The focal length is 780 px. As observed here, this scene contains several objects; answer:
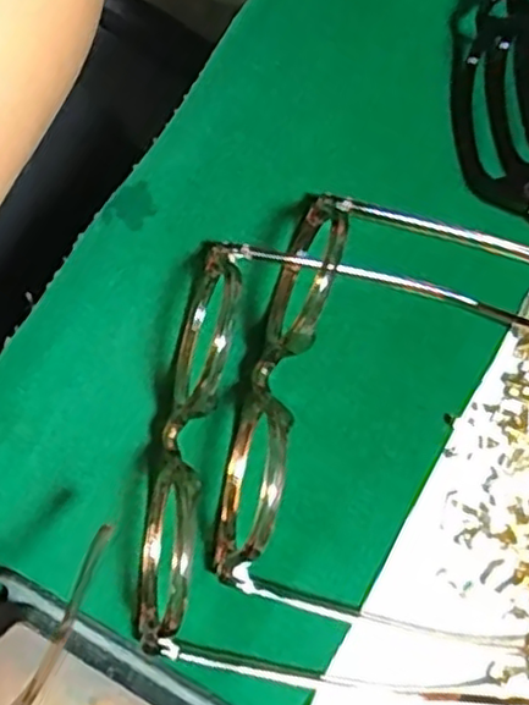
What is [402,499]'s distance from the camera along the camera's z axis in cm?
29.8

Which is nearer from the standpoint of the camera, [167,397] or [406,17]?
[167,397]

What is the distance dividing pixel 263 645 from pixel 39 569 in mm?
83

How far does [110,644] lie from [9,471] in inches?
2.69

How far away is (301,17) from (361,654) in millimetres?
239

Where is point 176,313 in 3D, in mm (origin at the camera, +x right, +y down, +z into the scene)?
(-34, -15, 293)

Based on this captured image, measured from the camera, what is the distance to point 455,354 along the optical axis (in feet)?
0.996

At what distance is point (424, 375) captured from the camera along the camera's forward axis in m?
0.302

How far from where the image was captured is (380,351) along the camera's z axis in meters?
0.300

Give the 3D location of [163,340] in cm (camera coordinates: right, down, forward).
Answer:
(-3.8, -0.5, 29.0)

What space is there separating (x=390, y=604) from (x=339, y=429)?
0.203ft

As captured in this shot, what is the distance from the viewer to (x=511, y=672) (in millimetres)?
294

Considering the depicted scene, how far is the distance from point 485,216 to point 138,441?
15.6cm

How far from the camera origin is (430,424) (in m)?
0.301

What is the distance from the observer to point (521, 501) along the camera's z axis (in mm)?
297

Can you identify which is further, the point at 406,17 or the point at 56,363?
the point at 406,17

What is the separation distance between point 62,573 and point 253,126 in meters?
0.181

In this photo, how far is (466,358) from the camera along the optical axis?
0.998 feet

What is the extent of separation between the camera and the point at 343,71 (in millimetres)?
310

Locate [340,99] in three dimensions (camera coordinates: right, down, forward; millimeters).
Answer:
(30, -102, 311)
